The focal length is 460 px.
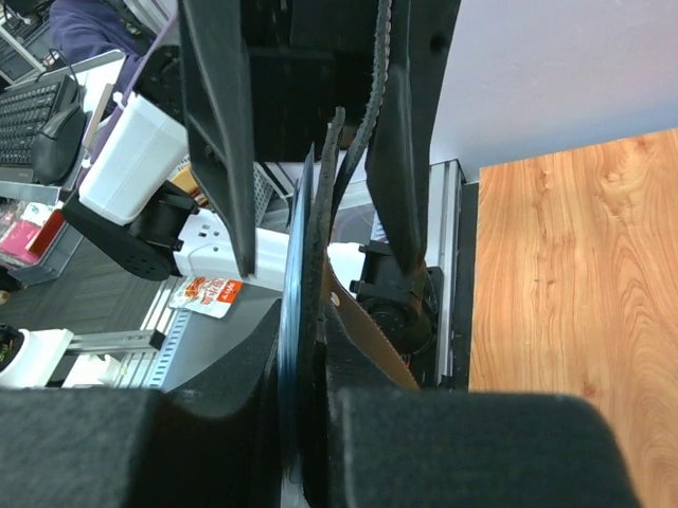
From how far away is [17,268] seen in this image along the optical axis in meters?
3.066

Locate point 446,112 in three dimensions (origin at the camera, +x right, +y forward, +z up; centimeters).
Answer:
(15.6, 66.6, 20.6)

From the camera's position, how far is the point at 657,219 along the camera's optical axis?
51.6 cm

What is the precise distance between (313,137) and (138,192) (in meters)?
0.251

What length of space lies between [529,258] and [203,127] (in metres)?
0.485

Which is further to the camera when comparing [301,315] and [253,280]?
[253,280]

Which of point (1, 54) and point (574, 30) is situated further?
point (1, 54)

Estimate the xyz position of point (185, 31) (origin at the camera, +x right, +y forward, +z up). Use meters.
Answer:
(-0.053, 0.155, 0.077)

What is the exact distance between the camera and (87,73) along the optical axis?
0.565 meters

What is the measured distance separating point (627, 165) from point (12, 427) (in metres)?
0.679

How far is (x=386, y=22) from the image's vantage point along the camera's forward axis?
6.51 inches

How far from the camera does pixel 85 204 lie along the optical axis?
0.413 metres

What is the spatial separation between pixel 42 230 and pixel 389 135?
139.49 inches

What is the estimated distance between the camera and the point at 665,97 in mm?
579

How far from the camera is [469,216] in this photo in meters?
0.662

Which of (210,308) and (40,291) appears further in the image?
(40,291)

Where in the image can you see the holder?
[318, 254]

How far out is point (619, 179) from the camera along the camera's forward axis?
1.870 ft
